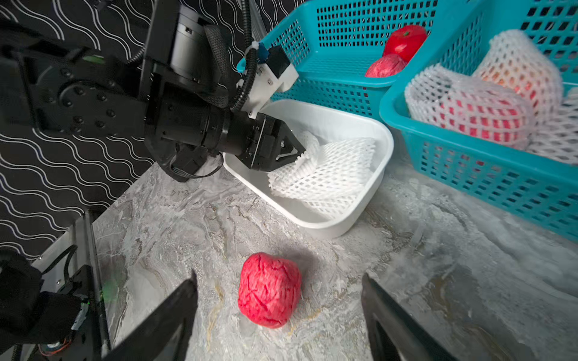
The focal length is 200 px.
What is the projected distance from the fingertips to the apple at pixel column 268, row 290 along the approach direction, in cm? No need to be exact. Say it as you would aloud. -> seven centimetres
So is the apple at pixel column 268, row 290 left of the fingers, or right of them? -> left
